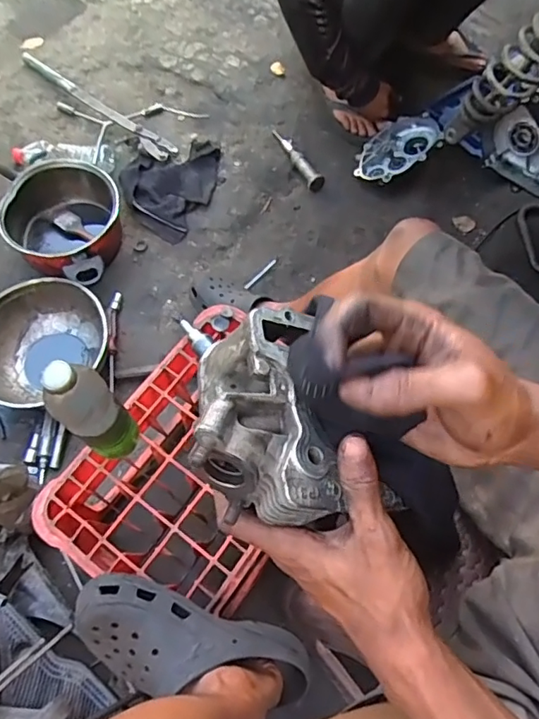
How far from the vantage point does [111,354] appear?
3.398 feet

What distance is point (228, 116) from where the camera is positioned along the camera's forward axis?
133.8 centimetres

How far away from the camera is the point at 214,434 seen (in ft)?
0.887

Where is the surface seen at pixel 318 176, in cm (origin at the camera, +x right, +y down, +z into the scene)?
(11.0, -40.8, 120.8)

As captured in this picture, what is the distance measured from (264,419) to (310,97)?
1.269 metres

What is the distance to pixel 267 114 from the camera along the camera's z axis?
1.334 metres

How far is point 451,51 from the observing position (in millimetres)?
1299

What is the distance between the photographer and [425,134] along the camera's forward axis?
1.191 metres

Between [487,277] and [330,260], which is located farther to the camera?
[330,260]

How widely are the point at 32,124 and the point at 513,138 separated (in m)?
1.103

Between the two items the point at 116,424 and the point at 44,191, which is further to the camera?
the point at 44,191

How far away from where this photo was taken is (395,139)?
1206mm

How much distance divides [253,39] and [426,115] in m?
0.562

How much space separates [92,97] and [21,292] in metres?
0.623

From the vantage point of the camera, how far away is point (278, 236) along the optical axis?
117.9cm

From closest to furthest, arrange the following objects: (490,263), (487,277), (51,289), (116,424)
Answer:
(487,277) < (116,424) < (51,289) < (490,263)

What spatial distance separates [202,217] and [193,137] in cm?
26.4

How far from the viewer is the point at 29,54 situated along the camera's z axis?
1408 millimetres

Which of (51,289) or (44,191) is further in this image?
(44,191)

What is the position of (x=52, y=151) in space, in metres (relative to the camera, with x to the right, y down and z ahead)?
(-0.493, -0.472, 1.225)

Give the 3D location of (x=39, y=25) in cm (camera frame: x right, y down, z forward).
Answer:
(-66.1, -95.6, 154.9)

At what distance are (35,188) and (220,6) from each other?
0.809m

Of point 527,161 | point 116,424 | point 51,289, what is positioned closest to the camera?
point 116,424
